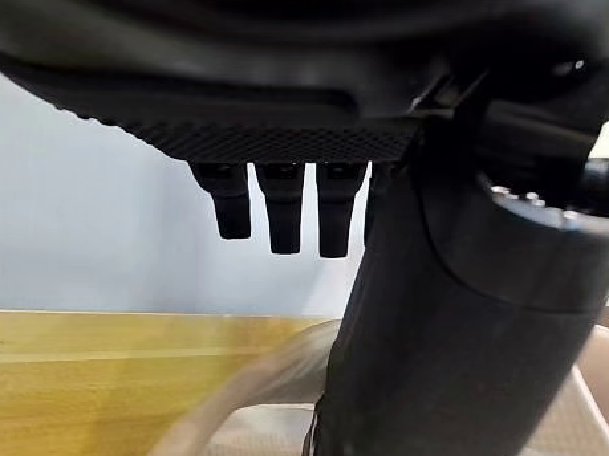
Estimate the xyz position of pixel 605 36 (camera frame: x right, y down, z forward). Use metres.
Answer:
(0.037, -0.023, 0.049)

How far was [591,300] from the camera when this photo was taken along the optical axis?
5.6 centimetres

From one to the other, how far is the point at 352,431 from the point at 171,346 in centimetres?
15.9

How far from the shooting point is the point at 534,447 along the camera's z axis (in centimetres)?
14.7

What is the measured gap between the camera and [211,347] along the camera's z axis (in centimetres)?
22.6

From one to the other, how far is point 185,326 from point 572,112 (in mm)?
206

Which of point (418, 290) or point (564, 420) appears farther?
point (564, 420)

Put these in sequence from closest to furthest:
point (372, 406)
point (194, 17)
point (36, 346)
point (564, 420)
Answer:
1. point (194, 17)
2. point (372, 406)
3. point (564, 420)
4. point (36, 346)

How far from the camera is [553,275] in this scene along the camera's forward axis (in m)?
0.053

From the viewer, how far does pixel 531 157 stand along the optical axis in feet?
0.182

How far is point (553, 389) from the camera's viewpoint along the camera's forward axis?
0.064m

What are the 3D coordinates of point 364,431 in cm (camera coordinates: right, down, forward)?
(1.2, 4.0, 7.7)

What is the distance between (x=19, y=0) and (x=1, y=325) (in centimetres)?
17.2

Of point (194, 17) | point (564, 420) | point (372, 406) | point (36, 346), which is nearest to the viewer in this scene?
point (194, 17)

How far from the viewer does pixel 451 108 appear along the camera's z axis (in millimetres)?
57

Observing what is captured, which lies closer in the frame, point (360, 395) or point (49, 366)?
point (360, 395)

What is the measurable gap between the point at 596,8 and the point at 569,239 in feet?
0.089

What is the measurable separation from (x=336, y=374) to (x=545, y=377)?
0.124 ft

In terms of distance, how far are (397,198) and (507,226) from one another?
0.017m

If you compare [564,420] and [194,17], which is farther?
[564,420]

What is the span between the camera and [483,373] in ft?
0.202

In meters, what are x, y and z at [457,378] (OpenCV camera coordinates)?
(0.025, 0.025, 0.063)

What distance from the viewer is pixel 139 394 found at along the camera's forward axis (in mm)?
203
